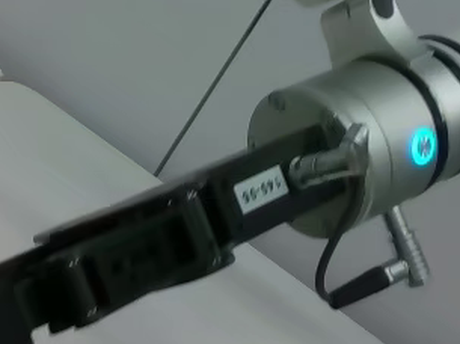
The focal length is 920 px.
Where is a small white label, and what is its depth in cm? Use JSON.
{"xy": [270, 192], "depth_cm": 33.3}
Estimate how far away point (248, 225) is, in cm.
32.3
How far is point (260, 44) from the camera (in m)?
0.861
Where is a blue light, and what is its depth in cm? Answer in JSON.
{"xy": [426, 139], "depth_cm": 37.3}
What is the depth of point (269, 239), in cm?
86.1
